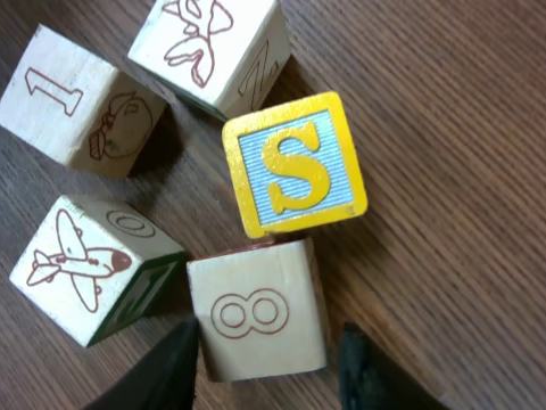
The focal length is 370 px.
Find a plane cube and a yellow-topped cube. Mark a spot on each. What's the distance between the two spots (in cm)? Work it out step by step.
Plane cube: pixel (98, 265), depth ≈ 9.6 cm
Yellow-topped cube: pixel (288, 142), depth ≈ 8.8 cm
Difference across the image ≈ 5.8 cm
Depth difference = 9.6 - 8.8 = 0.8 cm
Total distance = √(difference across the image² + depth difference²) = √(5.8² + 0.8²) = 5.9 cm
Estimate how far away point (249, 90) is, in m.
0.103
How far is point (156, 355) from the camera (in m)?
0.072
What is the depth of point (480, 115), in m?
0.109
